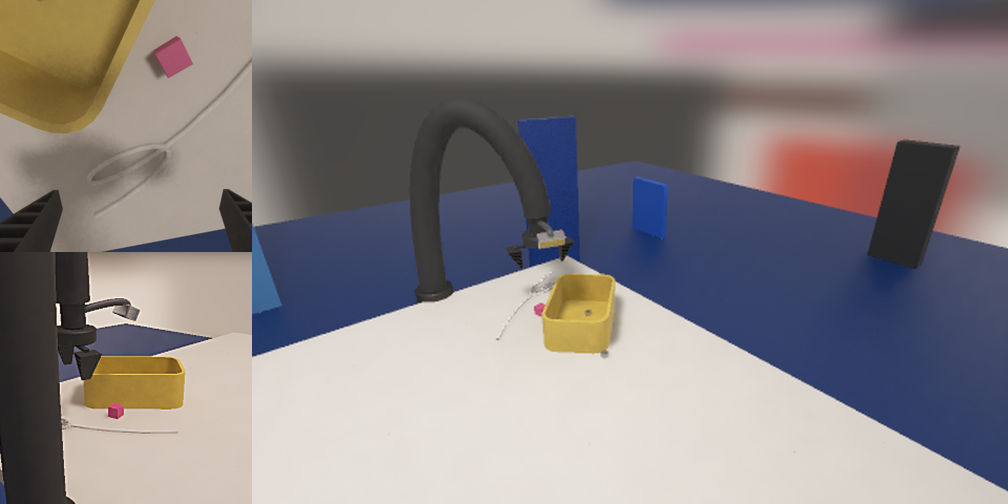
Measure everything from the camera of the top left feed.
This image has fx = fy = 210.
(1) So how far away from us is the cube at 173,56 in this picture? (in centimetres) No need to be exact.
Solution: 16 centimetres
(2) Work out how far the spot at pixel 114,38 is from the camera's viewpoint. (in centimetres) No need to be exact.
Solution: 17 centimetres
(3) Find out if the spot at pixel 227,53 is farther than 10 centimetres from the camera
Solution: yep
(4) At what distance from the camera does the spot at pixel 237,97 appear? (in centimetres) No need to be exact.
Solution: 19 centimetres
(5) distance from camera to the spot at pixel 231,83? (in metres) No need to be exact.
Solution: 0.18 metres
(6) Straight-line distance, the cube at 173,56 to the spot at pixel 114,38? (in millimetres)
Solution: 53 millimetres
